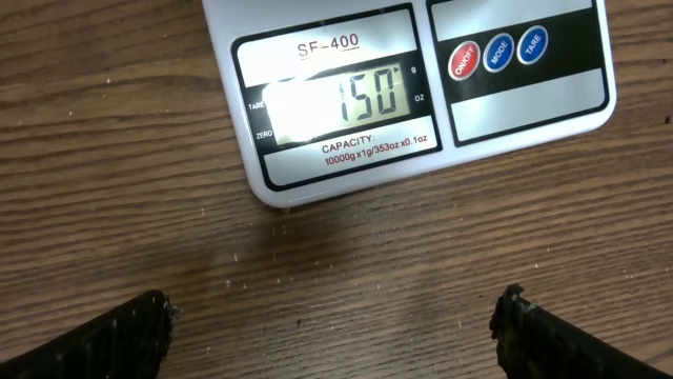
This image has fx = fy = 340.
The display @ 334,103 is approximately 2.0 cm in width.
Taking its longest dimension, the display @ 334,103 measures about 5.2 cm.
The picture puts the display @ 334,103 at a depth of 12.6 cm.
